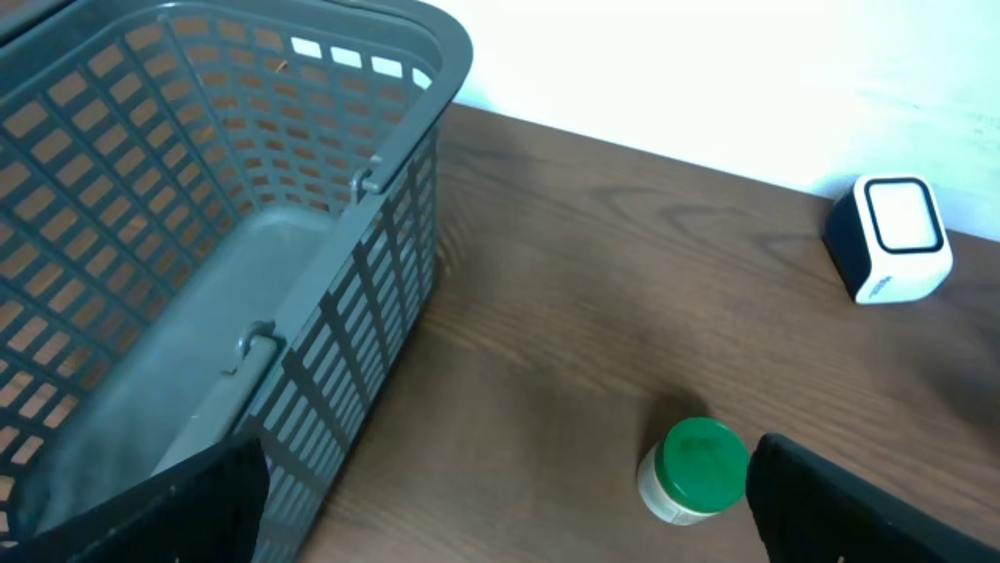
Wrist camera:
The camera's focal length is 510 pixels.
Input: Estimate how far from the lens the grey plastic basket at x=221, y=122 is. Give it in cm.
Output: The depth is 46.3 cm.
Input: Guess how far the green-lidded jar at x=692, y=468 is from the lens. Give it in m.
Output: I'd say 0.373 m.
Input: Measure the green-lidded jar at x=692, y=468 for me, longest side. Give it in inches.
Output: I'd guess 3.7 in.
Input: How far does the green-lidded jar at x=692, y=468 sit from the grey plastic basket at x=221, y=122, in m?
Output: 0.498 m
